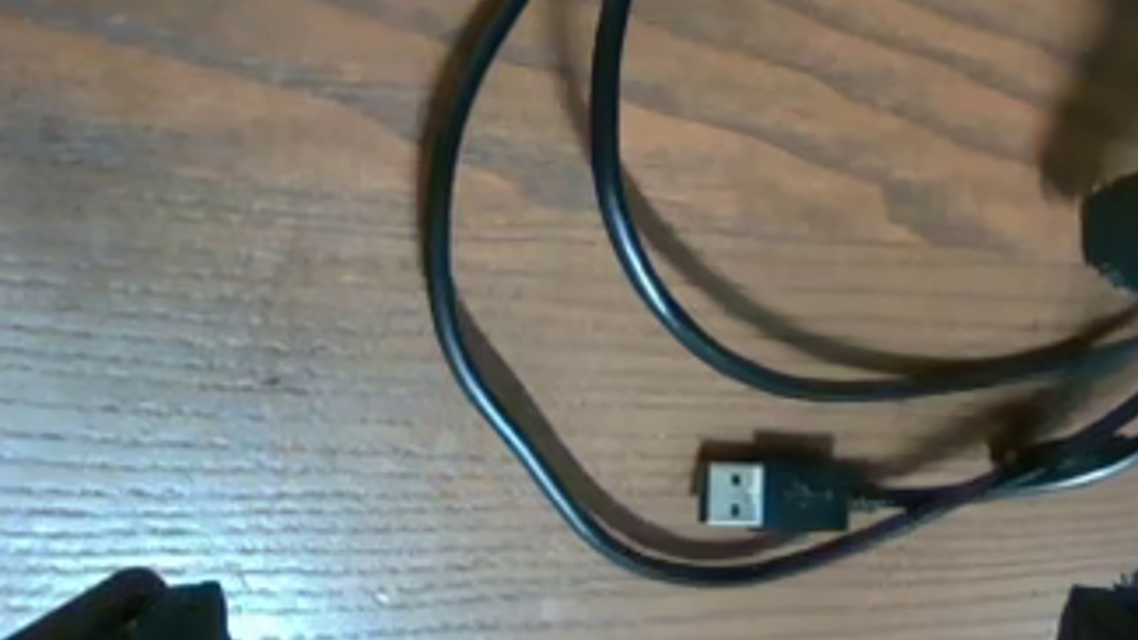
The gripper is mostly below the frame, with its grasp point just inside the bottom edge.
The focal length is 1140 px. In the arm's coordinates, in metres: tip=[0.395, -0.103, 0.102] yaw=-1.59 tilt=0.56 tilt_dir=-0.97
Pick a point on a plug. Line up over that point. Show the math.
Plug: pixel (768, 494)
Spot straight below the gripper: (342, 350)
Error right in the picture ≈ 0.084 m
Error up in the picture ≈ -0.038 m
Picture right, in the arm's axes = (cos(yaw), sin(yaw)) = (cos(-1.59), sin(-1.59)) = (-0.019, -1.000)
Picture up, in the arm's axes = (-sin(yaw), cos(yaw)) = (1.000, -0.019)
Move = error right × picture right + error up × picture up = 0.084 × (-0.019, -1.000) + (-0.038) × (1.000, -0.019) = (-0.040, -0.083) m
Target = tip + move = (0.395, -0.103) + (-0.040, -0.083) = (0.355, -0.186) m
Length of the move = √((-0.040)² + (-0.083)²) = 0.092 m
Lined up to begin with (within 0.02 m)? 0.092 ≥ 0.02, so no
